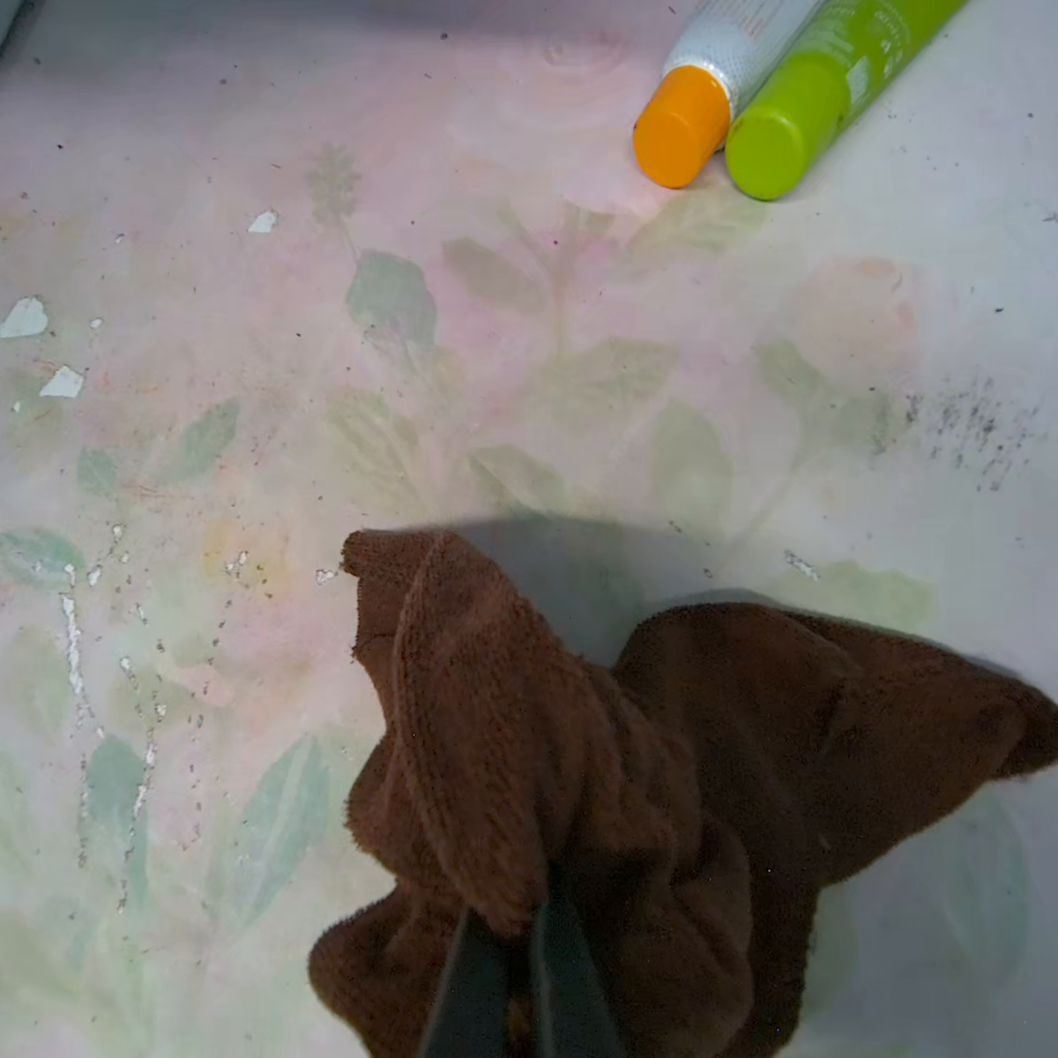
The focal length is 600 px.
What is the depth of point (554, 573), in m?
0.19
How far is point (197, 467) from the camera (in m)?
0.21
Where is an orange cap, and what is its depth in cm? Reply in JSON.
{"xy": [686, 115], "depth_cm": 19.9}
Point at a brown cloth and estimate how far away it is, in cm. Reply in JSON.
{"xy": [845, 751], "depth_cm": 16.3}
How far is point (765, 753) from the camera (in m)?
0.17
